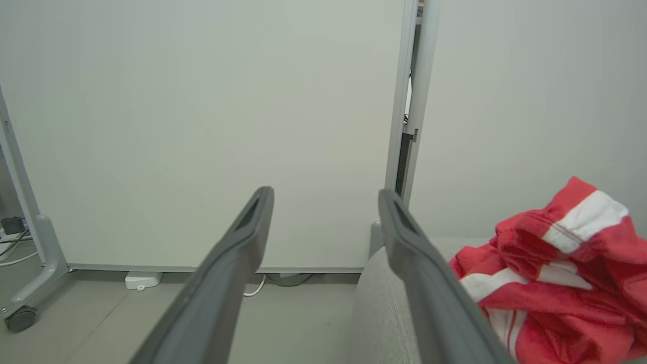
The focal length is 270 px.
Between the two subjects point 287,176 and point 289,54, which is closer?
point 289,54

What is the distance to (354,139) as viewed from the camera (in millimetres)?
661

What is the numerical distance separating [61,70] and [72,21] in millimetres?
116

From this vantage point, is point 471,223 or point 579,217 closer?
point 579,217

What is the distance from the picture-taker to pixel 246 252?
0.265ft

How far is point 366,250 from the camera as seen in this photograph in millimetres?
780

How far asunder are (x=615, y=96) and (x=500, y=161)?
0.317 m

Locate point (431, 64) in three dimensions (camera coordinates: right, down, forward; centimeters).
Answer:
(24.6, -26.8, 59.7)

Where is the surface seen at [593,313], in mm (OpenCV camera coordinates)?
(215, 105, 196)

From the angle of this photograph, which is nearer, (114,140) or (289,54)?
(289,54)

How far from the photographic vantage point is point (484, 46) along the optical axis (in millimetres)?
581

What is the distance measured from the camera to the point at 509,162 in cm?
68.0

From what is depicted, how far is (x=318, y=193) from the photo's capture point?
2.337 ft

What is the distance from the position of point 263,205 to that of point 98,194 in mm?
842

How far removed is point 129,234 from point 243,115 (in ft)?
1.592

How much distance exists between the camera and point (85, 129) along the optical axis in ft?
2.109

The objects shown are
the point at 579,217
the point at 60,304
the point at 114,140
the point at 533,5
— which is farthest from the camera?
the point at 60,304

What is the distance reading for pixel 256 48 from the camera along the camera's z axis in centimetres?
58.4

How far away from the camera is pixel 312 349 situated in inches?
25.07

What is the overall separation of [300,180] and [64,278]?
2.766 feet

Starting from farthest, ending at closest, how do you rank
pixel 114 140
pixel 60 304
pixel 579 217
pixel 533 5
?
pixel 60 304
pixel 114 140
pixel 533 5
pixel 579 217

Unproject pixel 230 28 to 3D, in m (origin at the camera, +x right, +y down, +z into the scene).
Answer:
(-0.202, -0.331, 0.570)

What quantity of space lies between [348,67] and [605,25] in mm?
599
